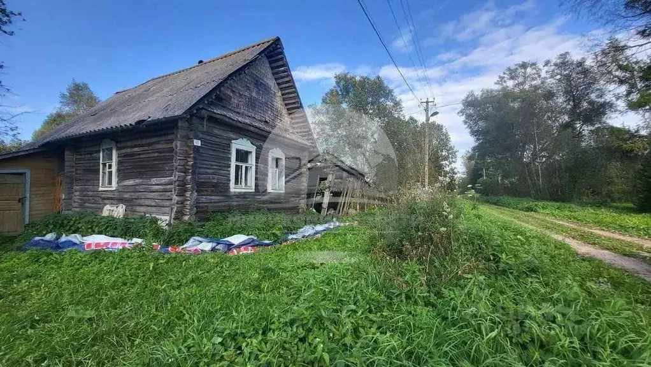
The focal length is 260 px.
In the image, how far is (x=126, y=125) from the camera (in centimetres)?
706

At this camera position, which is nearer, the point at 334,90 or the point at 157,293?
the point at 157,293

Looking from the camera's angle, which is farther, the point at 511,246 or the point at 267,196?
the point at 267,196

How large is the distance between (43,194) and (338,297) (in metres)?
12.9

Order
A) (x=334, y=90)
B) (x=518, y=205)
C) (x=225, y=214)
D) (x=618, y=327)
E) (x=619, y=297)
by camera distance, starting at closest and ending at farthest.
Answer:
(x=618, y=327), (x=619, y=297), (x=225, y=214), (x=518, y=205), (x=334, y=90)

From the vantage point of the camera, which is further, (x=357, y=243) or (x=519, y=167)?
(x=519, y=167)

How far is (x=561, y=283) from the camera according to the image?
266cm

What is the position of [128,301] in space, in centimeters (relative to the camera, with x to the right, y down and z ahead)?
(-241, 144, 314)

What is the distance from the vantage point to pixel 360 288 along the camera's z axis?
2859 mm

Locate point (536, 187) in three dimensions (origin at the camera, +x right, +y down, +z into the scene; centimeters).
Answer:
(1974, 33, 2408)

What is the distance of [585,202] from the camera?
61.1 feet

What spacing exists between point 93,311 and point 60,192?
35.6ft

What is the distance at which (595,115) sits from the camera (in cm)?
1986

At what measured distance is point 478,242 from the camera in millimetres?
3660

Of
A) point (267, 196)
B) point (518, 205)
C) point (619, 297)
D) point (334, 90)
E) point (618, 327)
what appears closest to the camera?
point (618, 327)

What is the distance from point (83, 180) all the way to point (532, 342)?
12721 millimetres

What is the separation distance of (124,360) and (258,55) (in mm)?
9708

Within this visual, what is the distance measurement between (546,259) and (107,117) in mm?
12699

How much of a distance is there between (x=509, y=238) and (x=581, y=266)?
0.95 metres

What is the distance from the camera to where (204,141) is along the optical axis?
7.51 metres

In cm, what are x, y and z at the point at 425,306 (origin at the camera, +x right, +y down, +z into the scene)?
(103, 126, 263)

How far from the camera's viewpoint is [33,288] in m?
3.62

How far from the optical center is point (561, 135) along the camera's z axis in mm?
21656
